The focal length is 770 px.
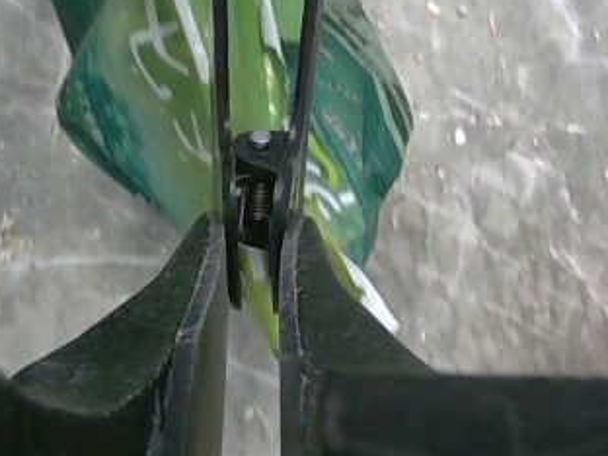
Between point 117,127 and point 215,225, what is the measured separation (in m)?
0.096

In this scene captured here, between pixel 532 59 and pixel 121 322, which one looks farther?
pixel 532 59

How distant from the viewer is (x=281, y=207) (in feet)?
0.474

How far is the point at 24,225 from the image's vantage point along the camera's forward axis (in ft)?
1.138

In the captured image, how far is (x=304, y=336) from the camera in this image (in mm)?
91

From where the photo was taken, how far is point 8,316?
1.131 ft

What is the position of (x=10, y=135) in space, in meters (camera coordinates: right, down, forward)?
(-0.136, -0.043, 0.348)

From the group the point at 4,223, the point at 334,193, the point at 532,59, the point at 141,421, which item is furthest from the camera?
the point at 532,59

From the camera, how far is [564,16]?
371mm

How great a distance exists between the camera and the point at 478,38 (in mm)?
367

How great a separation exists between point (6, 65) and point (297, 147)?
254 mm

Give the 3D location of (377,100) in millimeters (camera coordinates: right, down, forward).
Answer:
(25, -45, 265)

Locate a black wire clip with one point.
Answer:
[262, 178]

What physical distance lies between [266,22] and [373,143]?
0.237 feet

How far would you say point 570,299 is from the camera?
0.364m

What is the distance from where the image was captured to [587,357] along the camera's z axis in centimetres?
36.3

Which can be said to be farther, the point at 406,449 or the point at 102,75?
the point at 102,75

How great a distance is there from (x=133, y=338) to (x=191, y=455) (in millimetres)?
16
